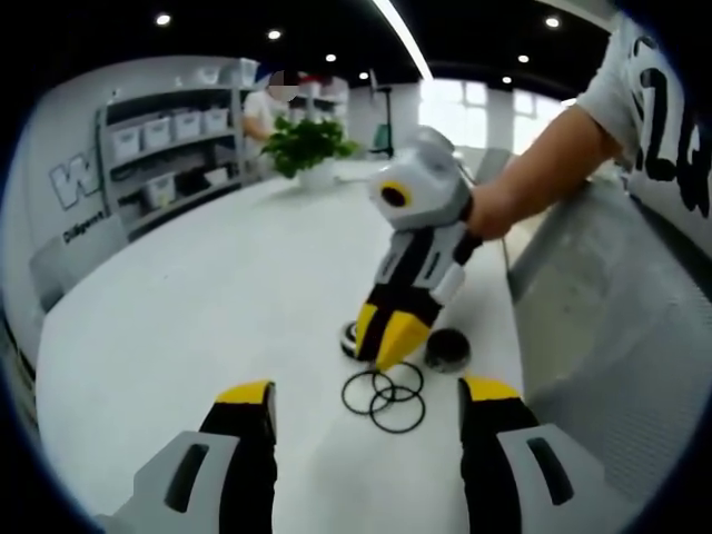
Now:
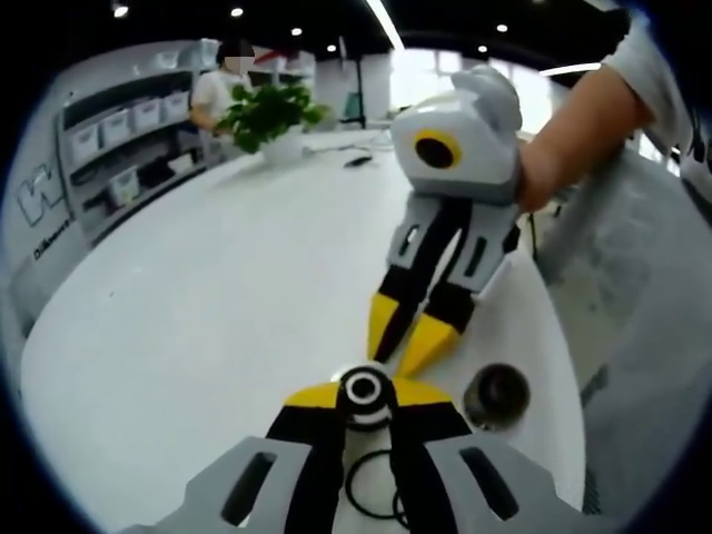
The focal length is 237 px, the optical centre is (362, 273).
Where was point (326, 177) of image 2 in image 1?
[352, 205]
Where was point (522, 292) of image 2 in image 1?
[488, 294]
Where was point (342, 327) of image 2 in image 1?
[352, 304]
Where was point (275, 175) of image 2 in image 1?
[309, 199]
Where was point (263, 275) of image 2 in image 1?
[301, 272]
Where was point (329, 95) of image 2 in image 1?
[361, 124]
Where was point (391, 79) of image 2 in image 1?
[419, 110]
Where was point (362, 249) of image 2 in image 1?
[373, 260]
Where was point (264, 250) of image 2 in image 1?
[302, 256]
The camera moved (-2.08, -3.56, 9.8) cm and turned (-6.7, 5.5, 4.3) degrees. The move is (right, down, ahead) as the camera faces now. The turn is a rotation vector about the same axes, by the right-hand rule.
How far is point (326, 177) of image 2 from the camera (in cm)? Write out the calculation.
Match in image 1: (352, 205)
Lens distortion: small
Corrected for the turn = (352, 205) rotated by (6.7, -5.5, -4.3) degrees = (322, 175)
Parallax in x = 322 − 326 = -4 px, too small to triangulate
Depth by eye ≈ 50.8 cm
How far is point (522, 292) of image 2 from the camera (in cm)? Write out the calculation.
Match in image 1: (488, 294)
Lens distortion: too large to triangulate
Depth by eye ≈ 19.5 cm
